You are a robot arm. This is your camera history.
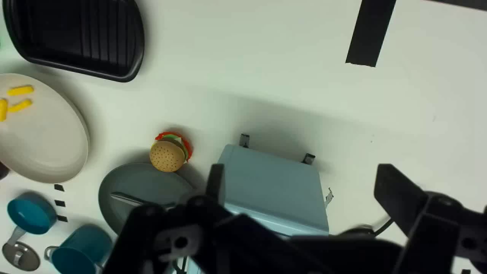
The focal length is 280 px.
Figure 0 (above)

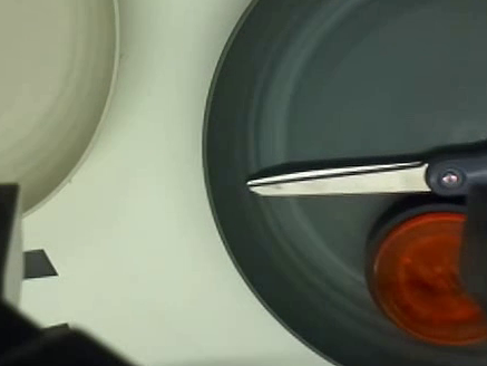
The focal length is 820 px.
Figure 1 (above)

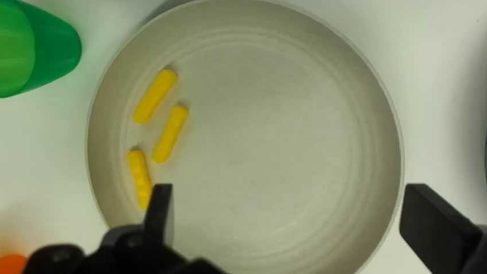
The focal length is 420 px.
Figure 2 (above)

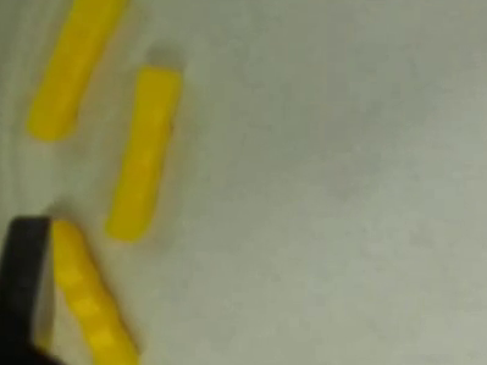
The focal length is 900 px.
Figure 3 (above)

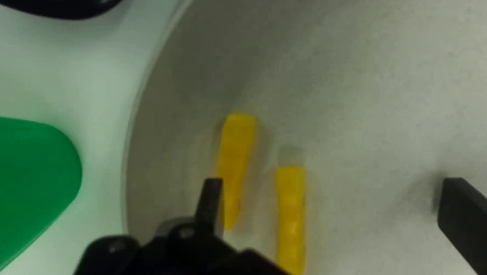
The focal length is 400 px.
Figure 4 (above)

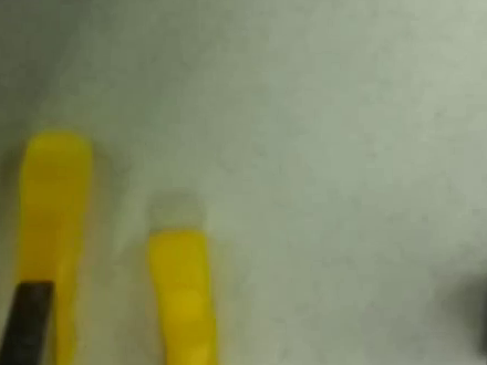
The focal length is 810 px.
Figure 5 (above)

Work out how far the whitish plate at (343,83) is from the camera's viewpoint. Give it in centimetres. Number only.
16.1

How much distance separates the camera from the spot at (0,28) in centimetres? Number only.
14.9

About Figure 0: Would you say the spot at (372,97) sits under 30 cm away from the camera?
No.

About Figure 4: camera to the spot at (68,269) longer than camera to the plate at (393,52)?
Yes.

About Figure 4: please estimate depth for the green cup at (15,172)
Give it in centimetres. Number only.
15.9

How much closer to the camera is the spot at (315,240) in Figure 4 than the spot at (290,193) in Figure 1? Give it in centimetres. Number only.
25.2

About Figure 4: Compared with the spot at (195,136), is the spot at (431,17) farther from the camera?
No.

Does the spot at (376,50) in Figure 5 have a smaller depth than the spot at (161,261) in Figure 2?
No.

